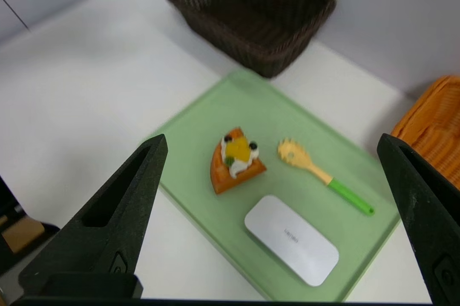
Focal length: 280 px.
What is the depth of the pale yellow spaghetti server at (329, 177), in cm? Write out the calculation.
Real span ≈ 15.7 cm
Edges: (279, 144), (365, 201)
Span in pixels = √((365 - 279)² + (201 - 144)²) = 103 px
Depth = focal length × real span / span in pixels = 280 × 15.7 / 103 = 42.7 cm
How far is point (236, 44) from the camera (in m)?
0.442
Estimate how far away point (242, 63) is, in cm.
52.2
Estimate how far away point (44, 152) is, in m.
0.462
